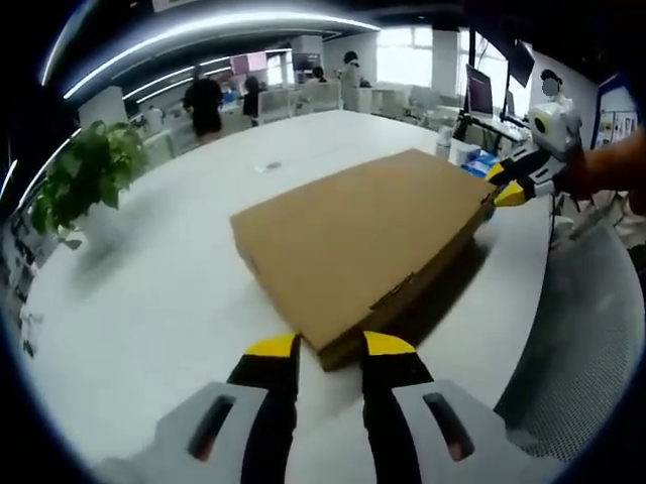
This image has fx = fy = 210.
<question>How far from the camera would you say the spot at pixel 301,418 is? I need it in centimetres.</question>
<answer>13 cm</answer>
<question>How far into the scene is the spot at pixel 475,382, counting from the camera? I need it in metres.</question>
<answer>0.14 m</answer>
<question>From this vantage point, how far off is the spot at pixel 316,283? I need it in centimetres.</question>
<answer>13 cm</answer>
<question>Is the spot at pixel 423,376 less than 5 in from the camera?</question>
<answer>Yep</answer>
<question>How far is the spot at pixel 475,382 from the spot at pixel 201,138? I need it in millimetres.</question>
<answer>3054 mm</answer>
